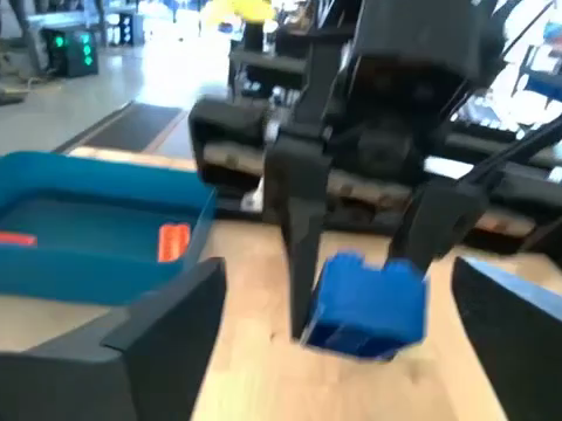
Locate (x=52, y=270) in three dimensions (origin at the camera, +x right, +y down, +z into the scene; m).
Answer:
(-0.194, 0.051, 0.332)

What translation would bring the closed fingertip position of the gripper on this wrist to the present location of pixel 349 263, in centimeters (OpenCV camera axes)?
(0.5, -0.3, 0.9)

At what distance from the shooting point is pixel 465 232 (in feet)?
0.581

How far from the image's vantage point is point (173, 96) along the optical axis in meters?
3.950

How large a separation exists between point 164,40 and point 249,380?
576.7 cm

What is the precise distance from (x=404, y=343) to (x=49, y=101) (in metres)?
4.064

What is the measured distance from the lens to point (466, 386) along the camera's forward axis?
0.319m

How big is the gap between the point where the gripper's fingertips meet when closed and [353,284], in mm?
8

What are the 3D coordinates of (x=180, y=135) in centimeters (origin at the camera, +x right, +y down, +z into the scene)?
(-79.5, -60.4, 309.2)

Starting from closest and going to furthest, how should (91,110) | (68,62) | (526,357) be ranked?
(526,357), (91,110), (68,62)

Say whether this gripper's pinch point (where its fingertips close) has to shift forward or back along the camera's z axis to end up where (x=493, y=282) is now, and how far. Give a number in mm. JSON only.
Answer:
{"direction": "back", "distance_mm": 26}

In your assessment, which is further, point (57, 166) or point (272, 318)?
point (57, 166)

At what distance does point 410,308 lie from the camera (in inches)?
4.39

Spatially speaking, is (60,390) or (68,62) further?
(68,62)

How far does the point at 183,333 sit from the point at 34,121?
355.3cm

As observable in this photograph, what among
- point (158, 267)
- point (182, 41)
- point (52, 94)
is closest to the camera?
point (158, 267)

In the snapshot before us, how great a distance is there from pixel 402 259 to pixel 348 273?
0.059 metres

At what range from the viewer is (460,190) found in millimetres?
163

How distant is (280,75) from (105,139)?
239.5 cm

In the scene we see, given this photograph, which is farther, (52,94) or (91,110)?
(52,94)

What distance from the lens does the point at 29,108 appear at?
3.229 metres

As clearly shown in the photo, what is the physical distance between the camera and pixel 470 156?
28.86 inches

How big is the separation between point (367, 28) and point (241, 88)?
834mm

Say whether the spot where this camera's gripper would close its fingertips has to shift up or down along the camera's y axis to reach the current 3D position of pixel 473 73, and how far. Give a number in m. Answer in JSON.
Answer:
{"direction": "up", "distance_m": 0.073}

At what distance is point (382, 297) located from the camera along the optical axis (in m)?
0.113

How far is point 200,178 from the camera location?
213 mm

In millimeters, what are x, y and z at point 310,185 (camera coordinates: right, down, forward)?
(14, -11, 171)
